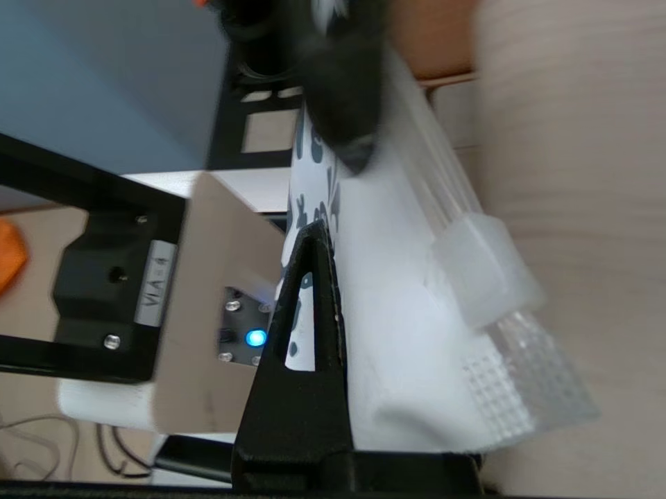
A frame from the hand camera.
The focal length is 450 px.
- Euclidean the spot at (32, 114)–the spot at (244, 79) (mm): 725
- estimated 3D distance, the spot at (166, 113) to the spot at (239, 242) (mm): 862
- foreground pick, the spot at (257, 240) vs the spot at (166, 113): spot at (257, 240)
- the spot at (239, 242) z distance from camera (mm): 278
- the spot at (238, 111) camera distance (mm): 538
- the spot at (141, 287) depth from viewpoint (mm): 200
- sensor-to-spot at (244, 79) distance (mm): 536
